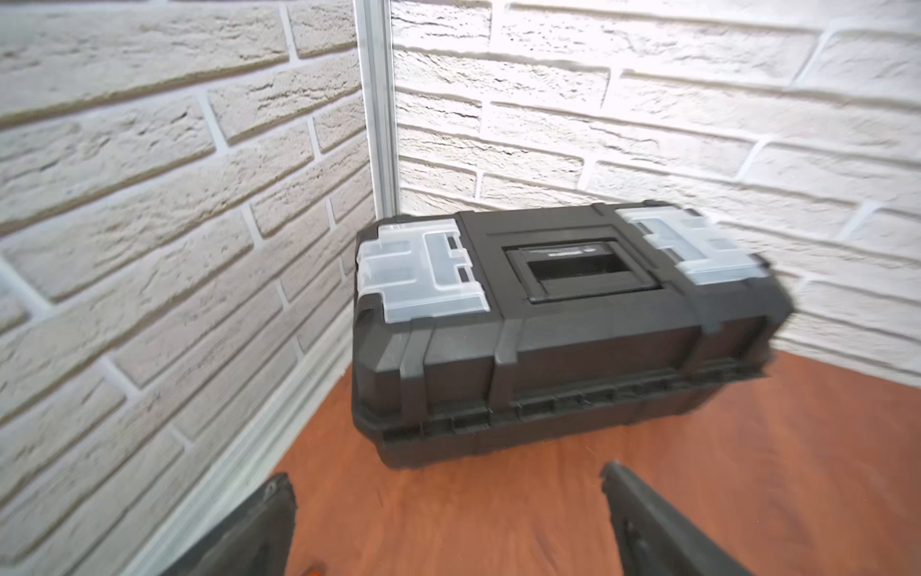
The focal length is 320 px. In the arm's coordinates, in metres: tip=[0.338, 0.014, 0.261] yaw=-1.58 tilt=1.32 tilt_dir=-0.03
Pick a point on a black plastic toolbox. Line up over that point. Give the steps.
Black plastic toolbox: pixel (548, 349)
Spot straight below the gripper: below the image
Gap right in the image: about 0.081 m
Gap up in the image: about 0.124 m
Image right, in the arm's axes = (cos(yaw), sin(yaw)) = (cos(-1.58), sin(-1.58)) = (-0.009, -1.000)
Image up, in the arm's axes = (-sin(yaw), cos(yaw)) = (1.000, -0.009)
Move = gap right * image right + gap up * image up = 0.081 * (-0.009, -1.000) + 0.124 * (1.000, -0.009) = (0.123, -0.082) m
Goal = tip + move = (0.338, 0.014) + (0.123, -0.082) = (0.461, -0.068) m
Distance to move = sqrt(0.123^2 + (-0.082)^2) = 0.148 m
Lined up before the move (within 0.02 m)? 0.148 >= 0.02, so no
